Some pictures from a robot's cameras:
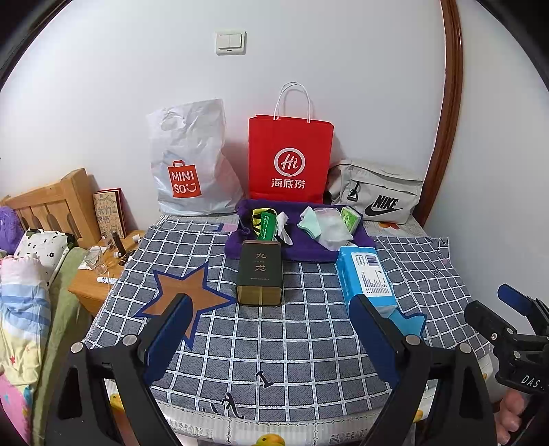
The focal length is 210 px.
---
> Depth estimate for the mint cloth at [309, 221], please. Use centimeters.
52.4cm.
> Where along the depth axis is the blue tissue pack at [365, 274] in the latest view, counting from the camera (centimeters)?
37.5cm.
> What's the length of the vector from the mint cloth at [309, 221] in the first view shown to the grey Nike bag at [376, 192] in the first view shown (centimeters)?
25.5cm.
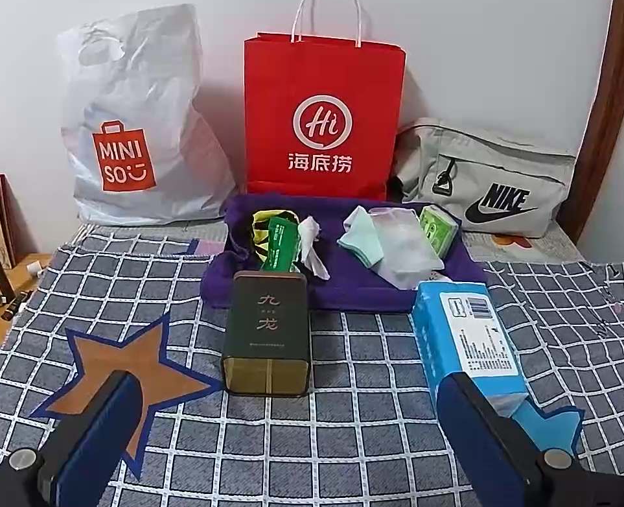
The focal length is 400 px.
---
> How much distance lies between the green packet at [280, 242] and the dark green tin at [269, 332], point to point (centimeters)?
18.0cm.
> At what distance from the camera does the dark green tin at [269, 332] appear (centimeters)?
35.8cm.
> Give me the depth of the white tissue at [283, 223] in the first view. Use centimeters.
51.2cm.
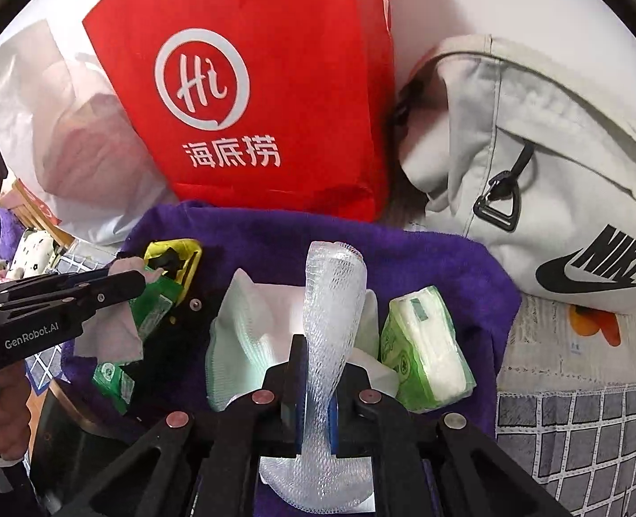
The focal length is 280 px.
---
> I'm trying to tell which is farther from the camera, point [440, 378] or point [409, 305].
Point [409, 305].
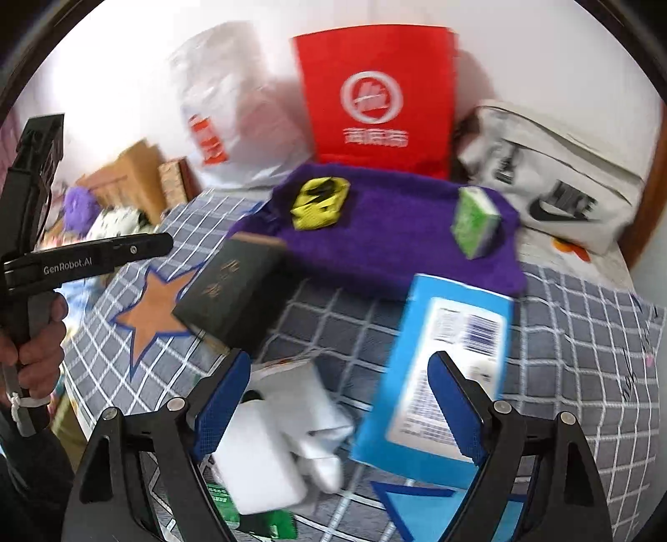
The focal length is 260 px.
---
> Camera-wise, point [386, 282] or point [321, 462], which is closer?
Point [321, 462].
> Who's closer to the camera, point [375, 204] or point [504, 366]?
Point [504, 366].
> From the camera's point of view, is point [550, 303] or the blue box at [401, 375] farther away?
Point [550, 303].
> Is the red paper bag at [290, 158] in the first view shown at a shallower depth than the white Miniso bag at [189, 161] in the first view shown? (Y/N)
N.
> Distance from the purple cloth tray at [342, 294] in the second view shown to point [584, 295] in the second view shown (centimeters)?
42.7cm.
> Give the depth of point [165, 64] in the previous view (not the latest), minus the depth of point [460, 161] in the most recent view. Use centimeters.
-20.6cm.
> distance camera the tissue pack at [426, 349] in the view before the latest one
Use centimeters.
10.4cm.
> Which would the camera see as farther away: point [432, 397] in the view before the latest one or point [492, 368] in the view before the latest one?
Point [492, 368] in the view before the latest one.
